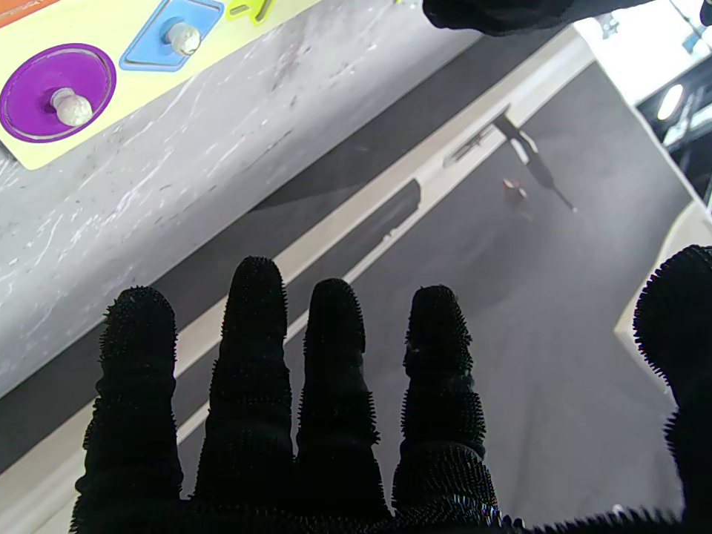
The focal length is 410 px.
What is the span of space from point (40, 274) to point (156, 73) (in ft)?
0.555

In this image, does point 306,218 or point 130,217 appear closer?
point 130,217

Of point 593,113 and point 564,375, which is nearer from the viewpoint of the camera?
point 564,375

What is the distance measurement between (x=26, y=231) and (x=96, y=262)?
0.344 ft

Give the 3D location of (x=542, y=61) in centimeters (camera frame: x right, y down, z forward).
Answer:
(40.7, -45.0, 91.9)

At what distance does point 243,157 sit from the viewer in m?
0.385

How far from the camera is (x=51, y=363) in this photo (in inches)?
15.72

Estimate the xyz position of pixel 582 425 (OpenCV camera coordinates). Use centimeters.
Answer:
(38.9, 27.3, 71.8)

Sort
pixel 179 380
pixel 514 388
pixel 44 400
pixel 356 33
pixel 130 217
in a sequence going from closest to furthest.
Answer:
pixel 130 217 → pixel 356 33 → pixel 44 400 → pixel 179 380 → pixel 514 388

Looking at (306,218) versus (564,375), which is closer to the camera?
(306,218)

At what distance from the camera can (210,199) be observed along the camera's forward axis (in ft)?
1.327

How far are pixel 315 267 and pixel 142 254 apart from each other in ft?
0.817

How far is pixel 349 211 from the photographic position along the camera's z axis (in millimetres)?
621

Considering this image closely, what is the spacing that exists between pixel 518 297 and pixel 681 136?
12.956ft

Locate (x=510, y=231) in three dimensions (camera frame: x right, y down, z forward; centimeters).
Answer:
(28.0, -6.5, 76.0)

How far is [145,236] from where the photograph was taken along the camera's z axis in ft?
1.151

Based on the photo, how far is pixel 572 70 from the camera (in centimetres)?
95.8

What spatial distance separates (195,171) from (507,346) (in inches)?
22.55

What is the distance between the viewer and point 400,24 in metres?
0.430

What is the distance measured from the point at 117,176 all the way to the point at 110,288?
0.596 feet

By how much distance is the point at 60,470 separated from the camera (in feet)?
1.238

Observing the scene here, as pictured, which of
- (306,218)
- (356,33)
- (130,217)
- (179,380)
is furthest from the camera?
(306,218)

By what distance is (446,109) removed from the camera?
759mm
